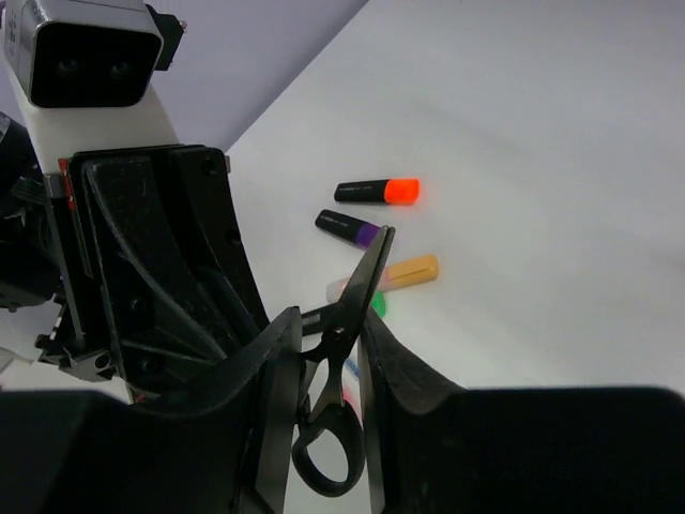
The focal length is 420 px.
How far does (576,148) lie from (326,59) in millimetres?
429

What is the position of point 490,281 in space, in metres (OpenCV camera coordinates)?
(0.123, 0.018, 0.356)

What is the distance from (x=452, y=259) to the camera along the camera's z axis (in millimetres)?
385

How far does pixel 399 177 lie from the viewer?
464 millimetres

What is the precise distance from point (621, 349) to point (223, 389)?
0.973ft

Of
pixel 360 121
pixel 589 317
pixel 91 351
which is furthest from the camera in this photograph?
pixel 360 121

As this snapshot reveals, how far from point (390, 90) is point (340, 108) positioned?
0.07 m

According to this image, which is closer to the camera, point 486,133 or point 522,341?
point 522,341

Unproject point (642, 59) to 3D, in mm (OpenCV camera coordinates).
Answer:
(265, -178, 372)

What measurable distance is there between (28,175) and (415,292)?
0.972 ft

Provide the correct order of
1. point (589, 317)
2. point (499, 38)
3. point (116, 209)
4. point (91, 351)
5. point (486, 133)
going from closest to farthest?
point (116, 209) → point (91, 351) → point (589, 317) → point (486, 133) → point (499, 38)

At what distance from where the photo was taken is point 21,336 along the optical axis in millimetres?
391

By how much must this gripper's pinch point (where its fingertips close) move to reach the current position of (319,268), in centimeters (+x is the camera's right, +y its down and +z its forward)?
(-2.2, -1.0, 31.9)

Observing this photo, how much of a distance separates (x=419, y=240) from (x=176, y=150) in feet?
0.91

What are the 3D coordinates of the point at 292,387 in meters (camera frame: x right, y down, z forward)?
(-0.015, 0.037, 0.125)

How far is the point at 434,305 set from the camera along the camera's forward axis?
374 millimetres

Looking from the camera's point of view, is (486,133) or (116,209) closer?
(116,209)

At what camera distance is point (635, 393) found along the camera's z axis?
0.03 metres

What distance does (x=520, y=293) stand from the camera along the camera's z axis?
13.28 inches

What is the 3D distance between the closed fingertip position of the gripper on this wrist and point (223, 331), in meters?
0.05

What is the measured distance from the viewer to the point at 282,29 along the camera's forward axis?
651 mm

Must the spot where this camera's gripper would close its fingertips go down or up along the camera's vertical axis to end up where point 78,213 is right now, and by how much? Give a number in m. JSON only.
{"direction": "up", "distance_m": 0.037}

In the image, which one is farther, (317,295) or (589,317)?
(317,295)

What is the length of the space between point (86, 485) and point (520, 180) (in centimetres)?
40.4

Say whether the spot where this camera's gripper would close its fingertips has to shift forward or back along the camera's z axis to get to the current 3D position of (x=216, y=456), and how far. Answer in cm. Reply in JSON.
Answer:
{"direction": "back", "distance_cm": 9.5}

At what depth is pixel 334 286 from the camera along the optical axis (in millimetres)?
439

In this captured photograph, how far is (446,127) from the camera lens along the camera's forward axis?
46.0 centimetres
